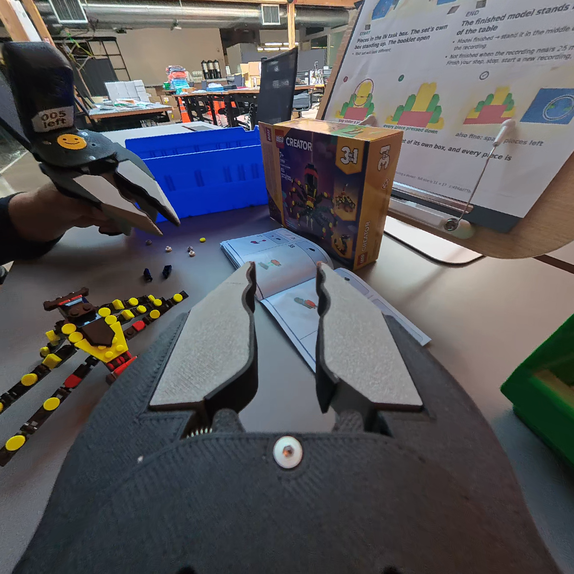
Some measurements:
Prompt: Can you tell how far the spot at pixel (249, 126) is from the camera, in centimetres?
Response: Looks like 429.2 cm.

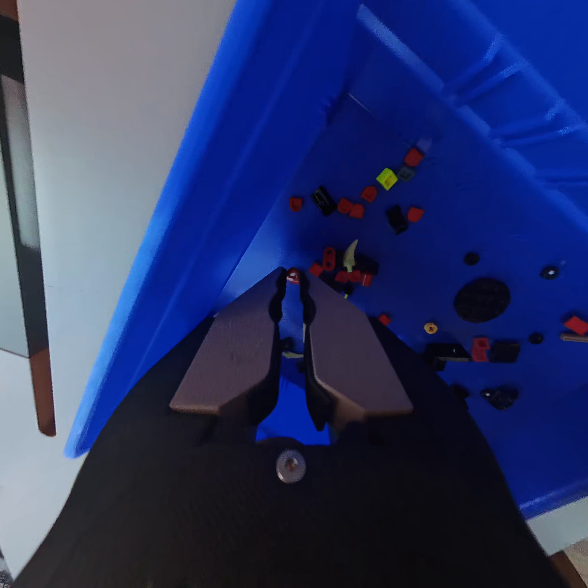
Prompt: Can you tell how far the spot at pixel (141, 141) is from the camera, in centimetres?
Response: Looks like 14.9 cm.

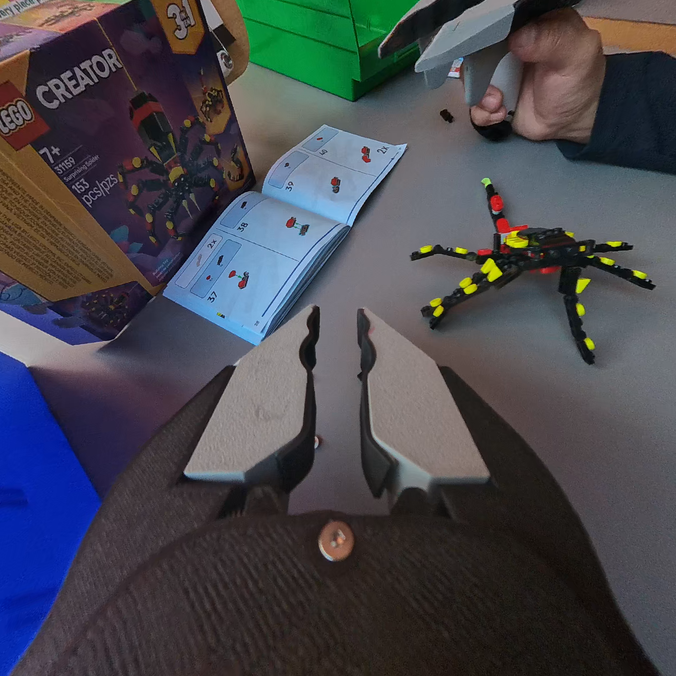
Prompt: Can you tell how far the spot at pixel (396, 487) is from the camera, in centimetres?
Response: Looks like 7.1 cm.

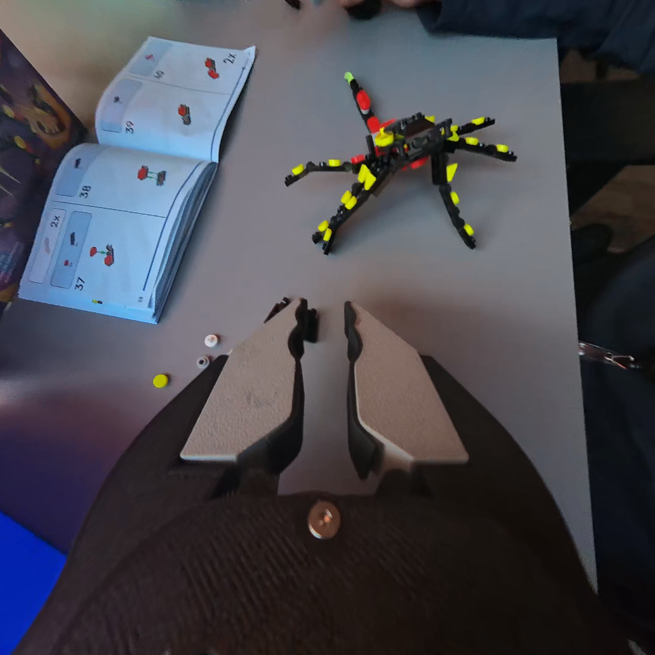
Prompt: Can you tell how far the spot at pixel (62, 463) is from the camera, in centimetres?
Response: Looks like 16.1 cm.

